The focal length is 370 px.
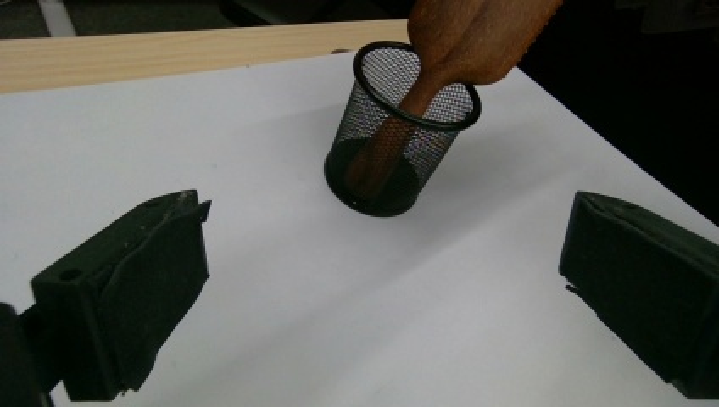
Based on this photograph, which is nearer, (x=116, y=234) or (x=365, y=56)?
(x=116, y=234)

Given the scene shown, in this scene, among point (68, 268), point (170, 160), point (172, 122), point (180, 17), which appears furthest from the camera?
point (180, 17)

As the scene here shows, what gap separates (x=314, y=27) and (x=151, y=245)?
481 millimetres

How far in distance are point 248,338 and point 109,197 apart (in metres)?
0.128

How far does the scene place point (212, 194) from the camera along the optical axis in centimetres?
25.8

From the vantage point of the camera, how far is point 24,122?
24.9 cm

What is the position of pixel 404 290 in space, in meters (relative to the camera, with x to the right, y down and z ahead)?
(0.031, 0.061, 0.257)

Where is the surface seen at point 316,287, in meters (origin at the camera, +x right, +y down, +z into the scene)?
(-0.028, 0.054, 0.239)

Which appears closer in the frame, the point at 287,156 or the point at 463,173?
the point at 287,156

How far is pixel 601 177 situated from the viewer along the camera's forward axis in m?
0.431

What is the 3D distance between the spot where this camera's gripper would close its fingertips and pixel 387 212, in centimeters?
17.8

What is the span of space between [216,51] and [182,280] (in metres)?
0.380

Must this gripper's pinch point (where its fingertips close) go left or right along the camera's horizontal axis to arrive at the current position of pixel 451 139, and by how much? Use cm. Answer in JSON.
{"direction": "right", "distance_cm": 5.1}

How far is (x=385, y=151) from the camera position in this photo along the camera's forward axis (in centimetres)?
24.1

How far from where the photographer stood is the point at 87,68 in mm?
323

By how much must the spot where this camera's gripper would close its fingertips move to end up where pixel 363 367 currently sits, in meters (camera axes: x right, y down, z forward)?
(-0.007, 0.095, 0.106)

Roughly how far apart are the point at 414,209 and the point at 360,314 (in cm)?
10.8

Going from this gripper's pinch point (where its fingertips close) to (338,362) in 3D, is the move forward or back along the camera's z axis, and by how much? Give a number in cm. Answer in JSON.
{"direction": "forward", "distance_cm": 10.3}

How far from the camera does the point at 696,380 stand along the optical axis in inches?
2.47

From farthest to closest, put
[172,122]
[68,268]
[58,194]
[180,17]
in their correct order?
1. [180,17]
2. [172,122]
3. [58,194]
4. [68,268]

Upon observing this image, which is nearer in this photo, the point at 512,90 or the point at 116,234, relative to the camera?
the point at 116,234

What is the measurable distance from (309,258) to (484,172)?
209mm

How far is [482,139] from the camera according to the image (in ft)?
1.320

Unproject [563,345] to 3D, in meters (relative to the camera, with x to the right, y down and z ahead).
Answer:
(0.151, 0.104, 0.269)

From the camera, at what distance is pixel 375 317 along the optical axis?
0.781 ft

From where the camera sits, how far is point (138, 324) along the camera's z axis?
0.216 feet

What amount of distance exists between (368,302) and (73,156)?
21.9 cm
